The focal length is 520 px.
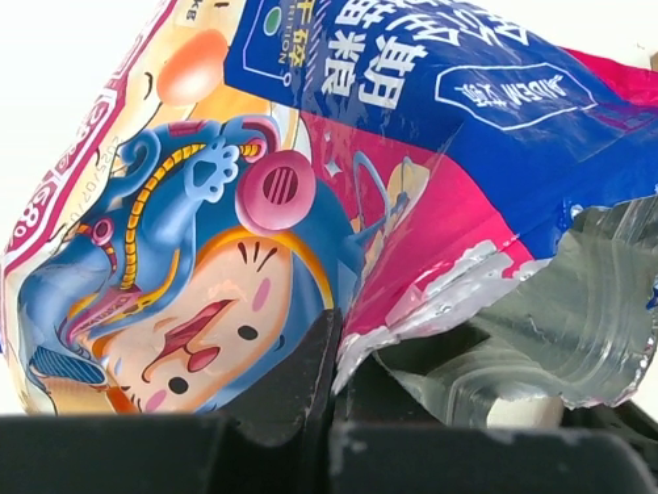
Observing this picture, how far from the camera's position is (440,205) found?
0.382 ft

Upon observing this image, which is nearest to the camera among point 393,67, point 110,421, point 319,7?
point 110,421

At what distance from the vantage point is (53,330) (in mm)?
195

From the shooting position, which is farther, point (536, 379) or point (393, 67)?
point (536, 379)

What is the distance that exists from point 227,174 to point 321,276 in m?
0.048

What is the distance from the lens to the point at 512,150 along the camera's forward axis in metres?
0.115

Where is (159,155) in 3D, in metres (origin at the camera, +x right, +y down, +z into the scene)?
(-0.059, -0.032, 0.184)

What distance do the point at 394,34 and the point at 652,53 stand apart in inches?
17.66

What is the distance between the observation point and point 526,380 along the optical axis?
0.615 feet

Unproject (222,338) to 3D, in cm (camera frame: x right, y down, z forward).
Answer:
(-3.5, 3.0, 17.2)

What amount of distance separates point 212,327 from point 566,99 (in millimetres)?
127

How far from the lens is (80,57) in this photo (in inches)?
14.85

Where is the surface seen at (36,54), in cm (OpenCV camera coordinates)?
(-20.2, -13.3, 37.2)

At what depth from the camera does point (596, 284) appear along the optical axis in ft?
0.618

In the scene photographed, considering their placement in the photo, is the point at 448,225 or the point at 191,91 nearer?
the point at 448,225

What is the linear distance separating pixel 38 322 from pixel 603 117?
200mm

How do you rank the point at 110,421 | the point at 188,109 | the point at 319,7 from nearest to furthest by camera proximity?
the point at 110,421 < the point at 319,7 < the point at 188,109

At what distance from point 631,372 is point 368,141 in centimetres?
13.7

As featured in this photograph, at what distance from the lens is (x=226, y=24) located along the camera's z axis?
7.16 inches

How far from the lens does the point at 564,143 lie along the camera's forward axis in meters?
0.116

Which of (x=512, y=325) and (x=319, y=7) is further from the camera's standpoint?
(x=512, y=325)

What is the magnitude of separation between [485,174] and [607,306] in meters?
0.109

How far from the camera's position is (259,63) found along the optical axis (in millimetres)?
173
